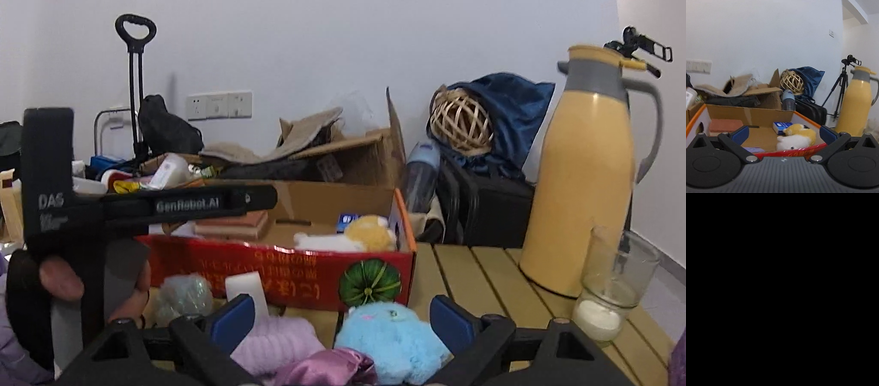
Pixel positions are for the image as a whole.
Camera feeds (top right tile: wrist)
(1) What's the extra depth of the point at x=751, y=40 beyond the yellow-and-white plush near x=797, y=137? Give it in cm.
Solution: 54.2
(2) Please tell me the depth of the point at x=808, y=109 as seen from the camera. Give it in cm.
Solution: 48.8
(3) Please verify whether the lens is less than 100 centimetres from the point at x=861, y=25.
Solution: No.
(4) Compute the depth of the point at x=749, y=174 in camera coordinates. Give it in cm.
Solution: 4.4
